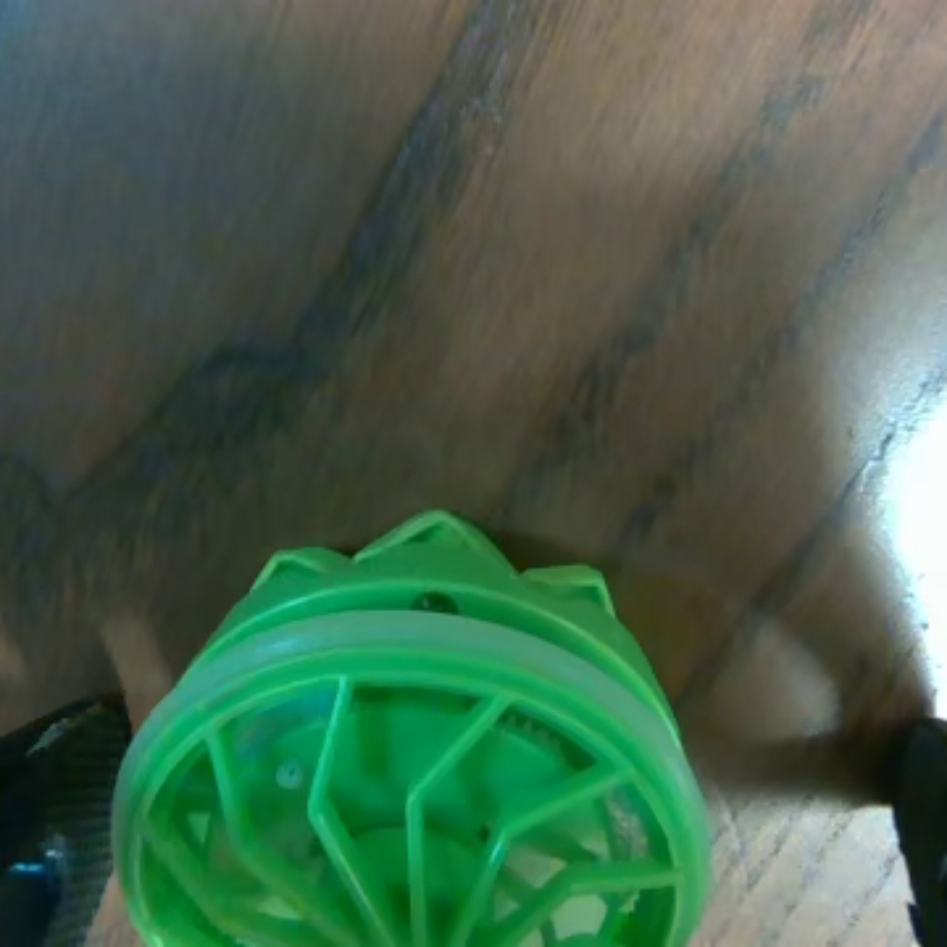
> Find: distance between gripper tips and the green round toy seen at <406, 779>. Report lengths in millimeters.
30 millimeters away.
